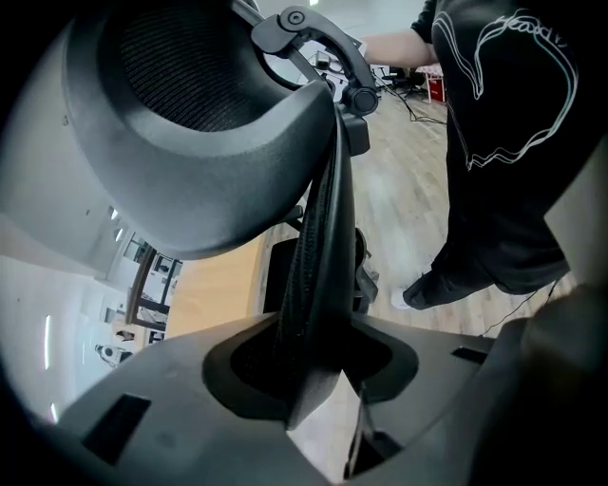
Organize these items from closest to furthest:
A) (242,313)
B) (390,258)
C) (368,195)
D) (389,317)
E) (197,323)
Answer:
(242,313)
(197,323)
(389,317)
(390,258)
(368,195)

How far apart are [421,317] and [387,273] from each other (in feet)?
1.191

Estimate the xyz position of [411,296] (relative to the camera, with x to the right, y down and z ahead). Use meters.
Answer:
(0.627, 0.324, 0.710)

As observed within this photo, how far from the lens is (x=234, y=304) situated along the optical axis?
42.6 centimetres

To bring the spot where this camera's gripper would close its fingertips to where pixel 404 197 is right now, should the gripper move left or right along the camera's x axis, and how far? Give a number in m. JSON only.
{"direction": "right", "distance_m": 0.855}

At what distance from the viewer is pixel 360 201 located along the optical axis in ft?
4.262

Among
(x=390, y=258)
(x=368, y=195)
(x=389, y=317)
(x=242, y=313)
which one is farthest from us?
(x=368, y=195)

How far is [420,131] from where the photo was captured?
1.343m

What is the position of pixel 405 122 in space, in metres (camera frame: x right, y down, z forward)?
(1.526, -1.846, 1.564)

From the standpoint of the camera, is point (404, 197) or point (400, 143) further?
point (400, 143)

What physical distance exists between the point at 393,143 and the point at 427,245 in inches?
57.07

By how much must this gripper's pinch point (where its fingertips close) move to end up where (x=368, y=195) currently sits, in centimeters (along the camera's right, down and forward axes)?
(59.2, -51.1, 118.2)

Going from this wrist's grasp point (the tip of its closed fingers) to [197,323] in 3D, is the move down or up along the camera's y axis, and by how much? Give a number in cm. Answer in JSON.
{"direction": "down", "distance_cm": 29.7}

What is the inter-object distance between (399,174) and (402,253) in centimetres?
87.1

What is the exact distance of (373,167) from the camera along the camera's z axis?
1427mm

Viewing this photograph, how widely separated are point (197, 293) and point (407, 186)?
1.737 meters

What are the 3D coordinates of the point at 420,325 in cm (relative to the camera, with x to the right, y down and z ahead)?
(69.4, 50.6, 66.4)

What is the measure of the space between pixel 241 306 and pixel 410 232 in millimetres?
1167

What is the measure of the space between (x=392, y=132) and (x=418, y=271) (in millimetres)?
1999

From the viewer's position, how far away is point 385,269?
0.932 m

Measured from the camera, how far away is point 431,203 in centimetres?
94.4

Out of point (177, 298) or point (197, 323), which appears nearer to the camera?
point (197, 323)

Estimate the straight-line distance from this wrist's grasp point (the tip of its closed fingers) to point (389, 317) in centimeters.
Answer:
94.7

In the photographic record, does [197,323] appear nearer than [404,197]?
Yes

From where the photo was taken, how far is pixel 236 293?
44.2 centimetres

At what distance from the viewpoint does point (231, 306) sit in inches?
16.88

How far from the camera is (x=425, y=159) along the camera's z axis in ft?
3.741
